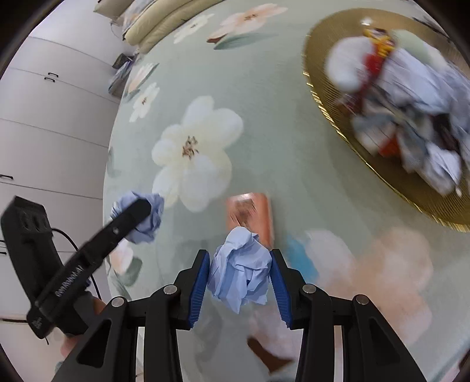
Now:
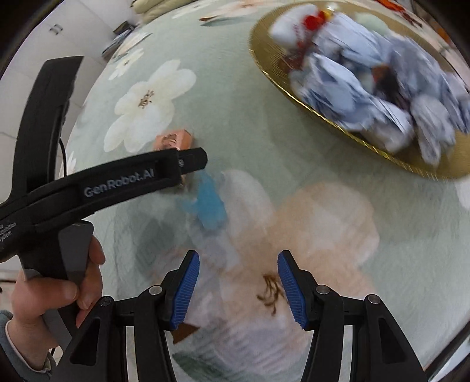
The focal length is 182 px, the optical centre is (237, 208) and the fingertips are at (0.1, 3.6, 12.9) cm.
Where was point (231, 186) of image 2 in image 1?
[316, 244]
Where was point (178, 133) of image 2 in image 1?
[254, 198]
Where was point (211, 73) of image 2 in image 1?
[258, 113]
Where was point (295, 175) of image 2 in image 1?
[370, 227]
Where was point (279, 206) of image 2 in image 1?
[359, 256]
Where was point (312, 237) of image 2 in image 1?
[384, 277]
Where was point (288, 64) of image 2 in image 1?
[350, 109]
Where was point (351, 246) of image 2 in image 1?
[413, 278]
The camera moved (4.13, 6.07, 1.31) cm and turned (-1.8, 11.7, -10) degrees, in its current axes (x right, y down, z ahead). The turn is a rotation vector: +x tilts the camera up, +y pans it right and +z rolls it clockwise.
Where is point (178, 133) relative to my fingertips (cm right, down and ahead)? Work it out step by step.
Match in image 1: (254, 198)
Lens distortion: too large to triangulate
Estimated depth ~ 16.6 cm
Right of the camera ~ -5.9 cm
Down from the camera ~ -7.6 cm
From the fingertips = (right, down, depth) - fingertips = (-5.9, -7.6, 16.6) - (0.1, 3.6, 12.9) = (-6.0, -11.2, 3.7) cm
Between the fingers? no
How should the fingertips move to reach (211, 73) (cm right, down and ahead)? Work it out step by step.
Match in image 1: (258, 113)
Lens distortion: too large to triangulate
Estimated depth ~ 20.0 cm
Right of the camera ~ -3.5 cm
Down from the camera ~ -18.8 cm
From the fingertips = (right, down, depth) - fingertips = (-3.5, -18.8, 20.0) - (0.1, 3.6, 12.9) = (-3.6, -22.4, 7.1) cm
Between the fingers? no
